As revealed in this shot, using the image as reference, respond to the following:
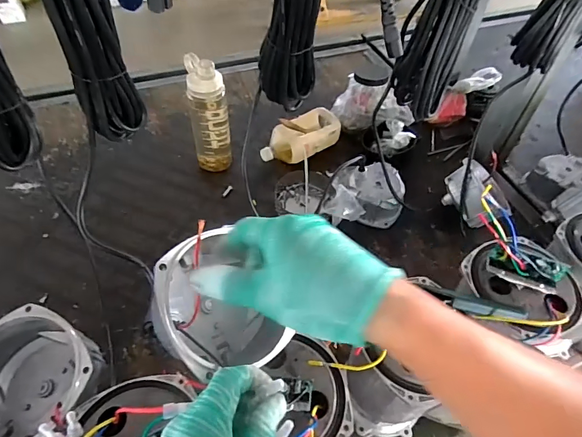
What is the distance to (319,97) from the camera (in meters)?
1.208

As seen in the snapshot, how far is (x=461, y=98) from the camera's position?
3.330 feet

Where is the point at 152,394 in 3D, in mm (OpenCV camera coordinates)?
(-145, 184, 403)

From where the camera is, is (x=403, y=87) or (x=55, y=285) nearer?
(x=403, y=87)

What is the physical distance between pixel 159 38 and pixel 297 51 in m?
2.183

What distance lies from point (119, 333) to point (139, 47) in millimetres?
2117

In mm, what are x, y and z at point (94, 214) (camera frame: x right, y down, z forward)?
(-398, -9, 779)

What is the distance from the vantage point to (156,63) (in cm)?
238.2

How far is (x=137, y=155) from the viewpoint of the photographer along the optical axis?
3.013ft

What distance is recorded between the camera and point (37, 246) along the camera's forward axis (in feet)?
2.485

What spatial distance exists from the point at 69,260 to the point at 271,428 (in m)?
0.630

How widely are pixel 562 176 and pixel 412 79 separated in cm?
51.5

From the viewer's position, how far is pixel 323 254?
252 mm

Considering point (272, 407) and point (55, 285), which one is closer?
point (272, 407)

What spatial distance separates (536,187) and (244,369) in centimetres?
85.4

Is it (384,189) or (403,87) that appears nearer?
(403,87)

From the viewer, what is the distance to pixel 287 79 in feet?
1.698

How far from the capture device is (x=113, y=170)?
2.829 ft

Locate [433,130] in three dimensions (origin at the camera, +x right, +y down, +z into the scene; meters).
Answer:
(0.389, -0.238, 1.049)

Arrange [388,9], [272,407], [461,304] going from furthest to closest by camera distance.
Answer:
1. [461,304]
2. [388,9]
3. [272,407]

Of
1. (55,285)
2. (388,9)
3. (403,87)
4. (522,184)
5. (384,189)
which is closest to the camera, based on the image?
(388,9)

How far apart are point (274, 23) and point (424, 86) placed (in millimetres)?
238

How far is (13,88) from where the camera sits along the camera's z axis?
0.400 meters
